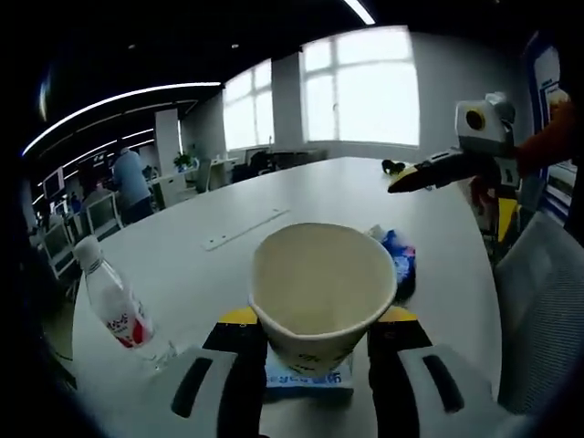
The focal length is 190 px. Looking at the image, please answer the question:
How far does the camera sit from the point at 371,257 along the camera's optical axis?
10.0 cm

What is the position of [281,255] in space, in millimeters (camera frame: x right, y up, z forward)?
(-16, -17, 106)

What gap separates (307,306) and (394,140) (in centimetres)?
246.9

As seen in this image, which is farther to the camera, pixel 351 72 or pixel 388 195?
pixel 351 72

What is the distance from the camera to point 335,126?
247.7 centimetres

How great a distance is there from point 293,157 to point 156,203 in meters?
2.49

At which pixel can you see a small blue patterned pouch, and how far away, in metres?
(400, 260), 0.288 metres

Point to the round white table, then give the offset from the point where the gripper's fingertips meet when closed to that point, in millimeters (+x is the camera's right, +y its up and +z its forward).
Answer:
(228, 265), offset (-158, -28, 226)

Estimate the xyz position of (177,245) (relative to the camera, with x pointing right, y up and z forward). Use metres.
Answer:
(-0.353, -0.056, 0.424)

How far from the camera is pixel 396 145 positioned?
80.99 inches

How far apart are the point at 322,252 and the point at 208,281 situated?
284 millimetres

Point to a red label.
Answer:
[114,310]

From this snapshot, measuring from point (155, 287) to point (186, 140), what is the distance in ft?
22.23

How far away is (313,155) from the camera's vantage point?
2601 mm

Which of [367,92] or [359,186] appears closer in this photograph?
[359,186]

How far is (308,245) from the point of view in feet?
0.37

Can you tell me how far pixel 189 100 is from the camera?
370.2 centimetres

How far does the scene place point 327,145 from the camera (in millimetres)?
2641

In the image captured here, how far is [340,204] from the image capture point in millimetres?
615

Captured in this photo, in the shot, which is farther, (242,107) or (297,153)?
(242,107)
